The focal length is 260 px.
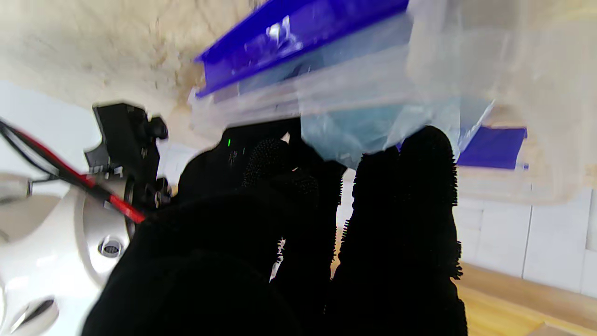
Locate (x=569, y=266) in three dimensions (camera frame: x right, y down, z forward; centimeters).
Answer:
(31.6, 10.2, 28.3)

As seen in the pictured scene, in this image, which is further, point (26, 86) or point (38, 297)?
point (26, 86)

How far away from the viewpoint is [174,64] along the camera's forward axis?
253 mm

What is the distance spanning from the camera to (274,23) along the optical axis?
12.0 cm

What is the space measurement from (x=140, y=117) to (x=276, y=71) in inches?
4.35

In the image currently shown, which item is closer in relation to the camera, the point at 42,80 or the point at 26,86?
the point at 42,80

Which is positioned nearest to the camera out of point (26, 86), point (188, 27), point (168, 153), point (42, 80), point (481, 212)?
point (188, 27)

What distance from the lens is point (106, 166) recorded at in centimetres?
16.0

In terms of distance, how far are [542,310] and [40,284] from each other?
45.8 cm

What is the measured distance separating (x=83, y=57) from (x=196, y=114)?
248 mm

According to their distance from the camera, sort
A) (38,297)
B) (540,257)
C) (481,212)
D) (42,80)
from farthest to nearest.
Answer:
(42,80)
(481,212)
(540,257)
(38,297)

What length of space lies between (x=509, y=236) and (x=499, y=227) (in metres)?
0.015

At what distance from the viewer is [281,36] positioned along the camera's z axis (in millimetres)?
118

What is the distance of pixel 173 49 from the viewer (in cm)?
22.4

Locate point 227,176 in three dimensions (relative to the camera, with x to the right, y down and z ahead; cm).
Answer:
(-3.7, 0.0, 14.9)

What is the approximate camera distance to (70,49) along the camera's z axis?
289 mm

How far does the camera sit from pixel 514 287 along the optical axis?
31.1cm

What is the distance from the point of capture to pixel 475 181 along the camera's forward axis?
36.3 cm

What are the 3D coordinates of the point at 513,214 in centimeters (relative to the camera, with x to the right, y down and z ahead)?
(28.9, 5.0, 32.8)

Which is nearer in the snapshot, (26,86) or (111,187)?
(111,187)

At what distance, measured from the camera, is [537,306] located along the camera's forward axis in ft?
0.952

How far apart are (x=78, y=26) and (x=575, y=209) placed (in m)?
0.553

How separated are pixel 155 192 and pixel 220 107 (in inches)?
3.00
